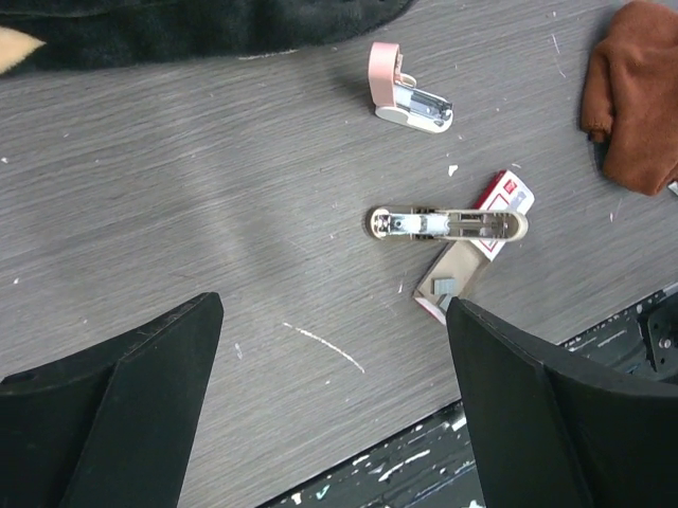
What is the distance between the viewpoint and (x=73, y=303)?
26.3cm

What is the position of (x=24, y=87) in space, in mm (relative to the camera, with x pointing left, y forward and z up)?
(187, 245, 100)

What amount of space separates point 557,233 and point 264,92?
285 millimetres

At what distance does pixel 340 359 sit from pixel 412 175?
0.15 meters

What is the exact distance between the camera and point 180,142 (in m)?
0.28

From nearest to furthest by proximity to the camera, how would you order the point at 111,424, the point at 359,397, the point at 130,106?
the point at 111,424, the point at 130,106, the point at 359,397

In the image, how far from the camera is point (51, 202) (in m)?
0.25

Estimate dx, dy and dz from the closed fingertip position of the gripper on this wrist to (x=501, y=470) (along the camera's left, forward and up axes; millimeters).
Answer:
(-41, -50, -35)

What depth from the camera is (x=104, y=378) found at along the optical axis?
75 mm

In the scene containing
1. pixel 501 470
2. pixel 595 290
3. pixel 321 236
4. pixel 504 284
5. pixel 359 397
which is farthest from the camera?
pixel 595 290

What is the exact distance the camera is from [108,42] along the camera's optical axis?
228 millimetres

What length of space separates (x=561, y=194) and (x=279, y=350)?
28.8 centimetres

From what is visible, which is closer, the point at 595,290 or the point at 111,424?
the point at 111,424

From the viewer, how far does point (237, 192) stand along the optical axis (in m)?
0.29

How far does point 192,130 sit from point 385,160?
0.14 m

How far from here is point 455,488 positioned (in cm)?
36.5

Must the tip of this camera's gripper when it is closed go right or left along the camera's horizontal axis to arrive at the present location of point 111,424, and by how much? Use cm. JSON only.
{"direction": "left", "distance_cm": 4.0}

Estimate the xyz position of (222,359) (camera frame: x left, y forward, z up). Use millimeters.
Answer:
(83, 296, -74)

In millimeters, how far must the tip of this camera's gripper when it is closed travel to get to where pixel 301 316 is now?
166

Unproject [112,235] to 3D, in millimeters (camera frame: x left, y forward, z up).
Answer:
(146, 267, 13)

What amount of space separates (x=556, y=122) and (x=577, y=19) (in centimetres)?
9.3

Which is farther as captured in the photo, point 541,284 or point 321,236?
point 541,284

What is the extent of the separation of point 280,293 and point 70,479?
0.24m

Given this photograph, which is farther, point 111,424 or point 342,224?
point 342,224

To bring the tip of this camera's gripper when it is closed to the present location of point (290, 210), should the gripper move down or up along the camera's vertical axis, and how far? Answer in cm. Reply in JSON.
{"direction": "up", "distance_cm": 5.0}

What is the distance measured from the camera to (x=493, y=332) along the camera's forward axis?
106mm

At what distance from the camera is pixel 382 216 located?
1.040 ft
